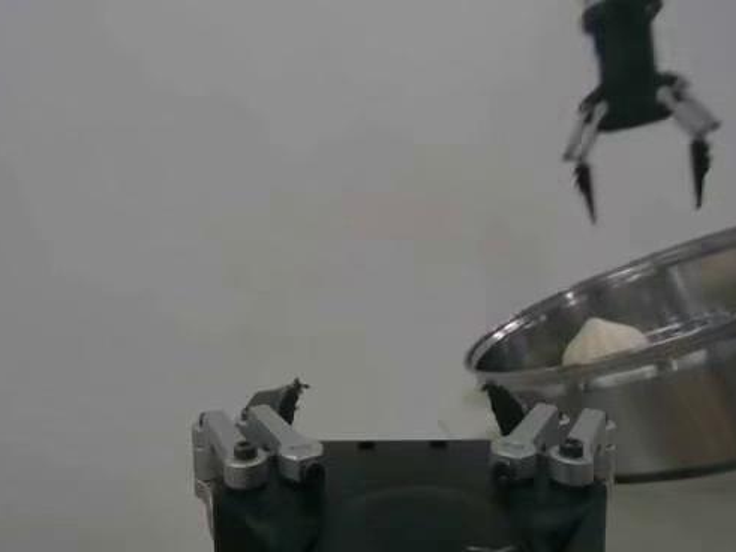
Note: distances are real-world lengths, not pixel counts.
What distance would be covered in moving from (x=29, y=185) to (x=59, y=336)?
0.20 metres

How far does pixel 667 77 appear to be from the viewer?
0.41 m

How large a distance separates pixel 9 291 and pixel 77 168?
0.18 m

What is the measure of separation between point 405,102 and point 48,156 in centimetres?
48.4

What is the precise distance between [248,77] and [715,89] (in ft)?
2.42

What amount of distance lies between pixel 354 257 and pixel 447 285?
5.40 inches

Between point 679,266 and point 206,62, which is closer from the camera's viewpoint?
point 679,266

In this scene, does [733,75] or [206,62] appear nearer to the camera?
[206,62]

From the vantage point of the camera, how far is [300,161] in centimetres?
68.2

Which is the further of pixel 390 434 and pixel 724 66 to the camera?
pixel 724 66

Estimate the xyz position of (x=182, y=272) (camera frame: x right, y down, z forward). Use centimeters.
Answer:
(-24.7, -0.5, 65.5)

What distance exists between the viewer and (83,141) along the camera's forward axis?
645 mm

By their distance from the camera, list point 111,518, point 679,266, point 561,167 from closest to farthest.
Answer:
1. point 679,266
2. point 111,518
3. point 561,167

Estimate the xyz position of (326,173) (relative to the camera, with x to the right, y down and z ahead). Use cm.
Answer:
(-5.8, -14.2, 68.6)

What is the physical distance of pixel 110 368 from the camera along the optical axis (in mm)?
639

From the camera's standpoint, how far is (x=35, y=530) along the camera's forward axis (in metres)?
0.61

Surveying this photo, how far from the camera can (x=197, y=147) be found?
664mm

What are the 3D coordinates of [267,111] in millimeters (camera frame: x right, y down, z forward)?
(-138, -226, 679)

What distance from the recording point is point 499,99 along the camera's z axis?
0.73 metres

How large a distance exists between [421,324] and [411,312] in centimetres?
2.2

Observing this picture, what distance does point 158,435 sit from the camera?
641 millimetres

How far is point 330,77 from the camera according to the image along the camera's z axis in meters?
0.69

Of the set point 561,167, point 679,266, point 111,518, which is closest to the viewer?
point 679,266
